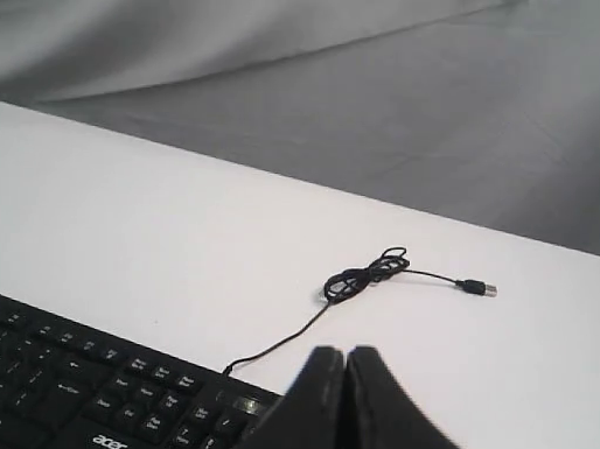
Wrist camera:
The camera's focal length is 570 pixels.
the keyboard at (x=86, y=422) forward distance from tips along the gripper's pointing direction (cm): 21.5
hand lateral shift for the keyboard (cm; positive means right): -16.0
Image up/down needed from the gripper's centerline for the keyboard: down
